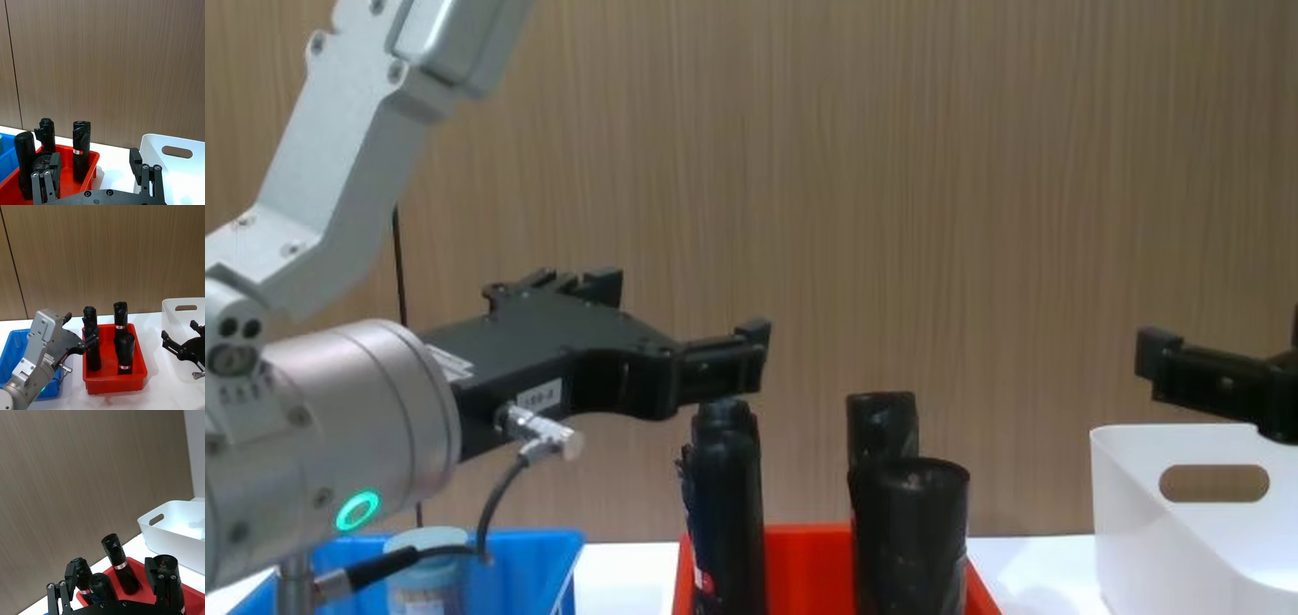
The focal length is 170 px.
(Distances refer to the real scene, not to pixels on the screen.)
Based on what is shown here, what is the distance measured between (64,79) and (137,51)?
10.59 inches

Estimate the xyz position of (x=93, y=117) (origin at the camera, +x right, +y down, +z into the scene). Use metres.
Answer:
(-0.033, 0.056, 0.625)

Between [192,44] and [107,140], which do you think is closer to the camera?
[192,44]

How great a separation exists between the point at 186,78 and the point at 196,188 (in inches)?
11.82

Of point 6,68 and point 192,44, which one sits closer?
point 192,44

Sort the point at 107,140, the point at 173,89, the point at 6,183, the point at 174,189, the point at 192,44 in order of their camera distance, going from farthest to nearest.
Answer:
the point at 107,140 > the point at 173,89 > the point at 192,44 > the point at 174,189 > the point at 6,183

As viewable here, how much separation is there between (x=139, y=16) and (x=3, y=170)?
57.5cm

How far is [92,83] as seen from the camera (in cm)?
58.5

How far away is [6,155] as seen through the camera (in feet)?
1.445

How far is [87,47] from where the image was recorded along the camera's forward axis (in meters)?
0.551

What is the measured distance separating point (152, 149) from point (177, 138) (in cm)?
7.7

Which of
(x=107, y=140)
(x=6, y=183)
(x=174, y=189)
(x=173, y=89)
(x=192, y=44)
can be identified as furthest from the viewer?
(x=107, y=140)

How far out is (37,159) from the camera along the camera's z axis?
0.288 metres

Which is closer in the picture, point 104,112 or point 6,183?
point 6,183

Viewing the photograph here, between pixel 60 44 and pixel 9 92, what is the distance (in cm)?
31.3

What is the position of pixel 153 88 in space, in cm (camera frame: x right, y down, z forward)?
(16.0, -4.5, 54.0)

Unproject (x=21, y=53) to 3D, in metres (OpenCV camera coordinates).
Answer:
(-0.307, -0.188, 0.618)

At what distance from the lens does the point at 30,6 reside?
0.556 m

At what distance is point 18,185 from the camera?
383mm

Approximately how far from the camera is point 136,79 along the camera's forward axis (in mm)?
546

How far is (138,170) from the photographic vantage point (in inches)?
5.57

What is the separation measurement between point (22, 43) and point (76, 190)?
533 mm

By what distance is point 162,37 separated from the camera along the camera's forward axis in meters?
0.490
